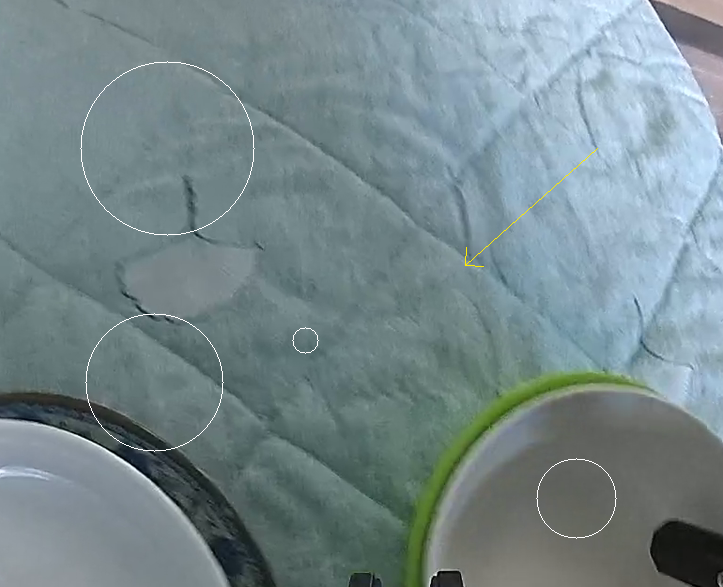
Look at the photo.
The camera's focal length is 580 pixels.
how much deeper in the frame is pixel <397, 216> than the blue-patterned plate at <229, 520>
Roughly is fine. approx. 64mm
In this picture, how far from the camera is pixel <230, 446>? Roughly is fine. approx. 185mm
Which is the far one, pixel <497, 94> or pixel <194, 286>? pixel <497, 94>
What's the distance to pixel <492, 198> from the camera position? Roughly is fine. approx. 243mm
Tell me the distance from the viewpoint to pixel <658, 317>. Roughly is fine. approx. 243mm
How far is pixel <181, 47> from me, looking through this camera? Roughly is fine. approx. 239mm
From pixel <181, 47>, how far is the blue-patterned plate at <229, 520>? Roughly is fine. approx. 202mm
